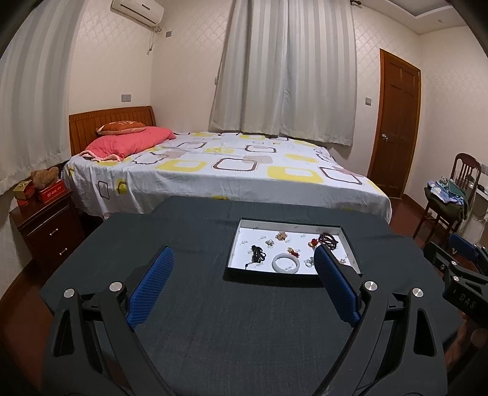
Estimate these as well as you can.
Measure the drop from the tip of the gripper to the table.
approximately 10.0 in
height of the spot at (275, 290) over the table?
approximately 0.0 in
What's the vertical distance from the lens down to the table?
approximately 13.4 in
